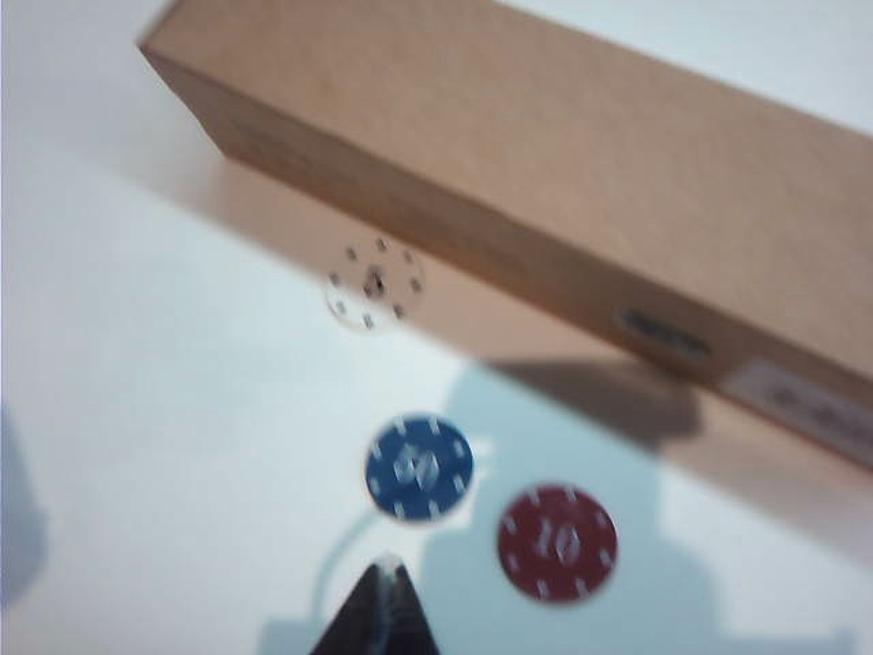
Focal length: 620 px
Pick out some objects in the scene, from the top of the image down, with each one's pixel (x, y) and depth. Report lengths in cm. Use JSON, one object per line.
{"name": "cardboard box", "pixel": [720, 236], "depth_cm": 16.1}
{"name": "blue poker chip", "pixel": [419, 468], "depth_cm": 22.1}
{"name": "red poker chip", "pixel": [557, 543], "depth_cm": 20.8}

